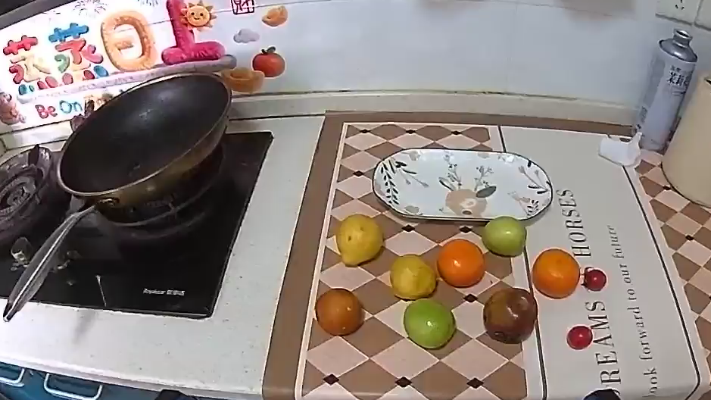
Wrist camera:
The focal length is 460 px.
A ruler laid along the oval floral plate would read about 27.7 centimetres.
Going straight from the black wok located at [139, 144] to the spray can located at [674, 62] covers 94.4 centimetres.
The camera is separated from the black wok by 71.4 centimetres.
